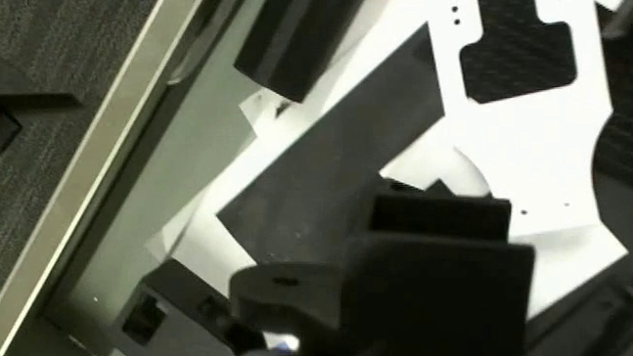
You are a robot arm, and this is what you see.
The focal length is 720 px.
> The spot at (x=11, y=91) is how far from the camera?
116.8 cm
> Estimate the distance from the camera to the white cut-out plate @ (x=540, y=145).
35.6 cm
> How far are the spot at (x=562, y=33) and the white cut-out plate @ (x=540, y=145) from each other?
5.1 cm
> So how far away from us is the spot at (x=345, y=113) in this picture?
37.6 cm
